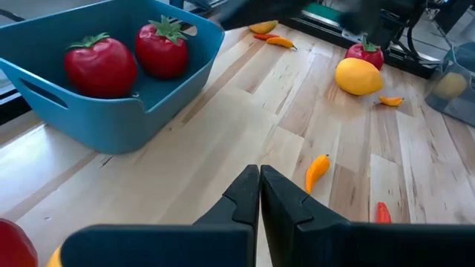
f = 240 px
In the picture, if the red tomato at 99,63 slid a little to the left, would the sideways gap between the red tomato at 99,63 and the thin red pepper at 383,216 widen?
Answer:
Yes
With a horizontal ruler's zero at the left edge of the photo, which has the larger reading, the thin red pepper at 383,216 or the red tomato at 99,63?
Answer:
The thin red pepper
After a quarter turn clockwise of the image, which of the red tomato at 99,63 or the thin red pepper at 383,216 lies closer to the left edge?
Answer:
The thin red pepper
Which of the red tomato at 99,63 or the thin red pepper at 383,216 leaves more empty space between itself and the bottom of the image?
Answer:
The red tomato
